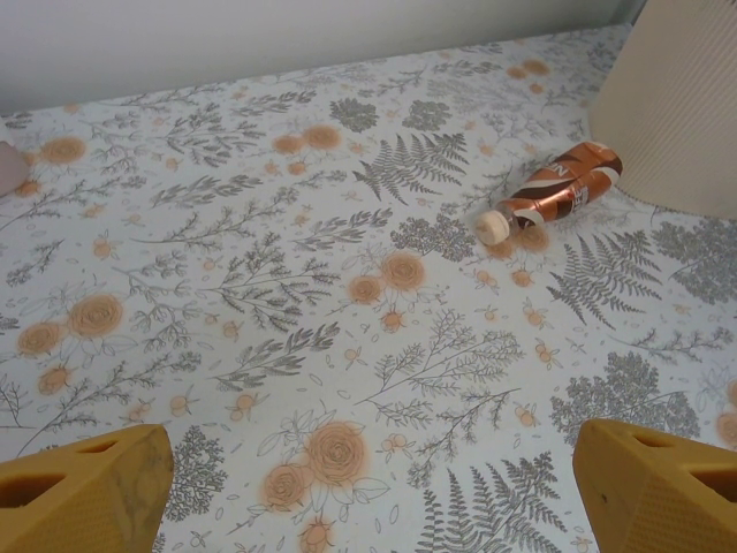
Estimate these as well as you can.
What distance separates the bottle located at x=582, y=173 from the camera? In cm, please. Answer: 44.6 cm
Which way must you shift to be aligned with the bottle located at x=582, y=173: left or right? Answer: right
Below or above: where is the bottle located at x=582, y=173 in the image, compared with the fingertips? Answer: above
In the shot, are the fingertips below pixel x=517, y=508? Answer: no
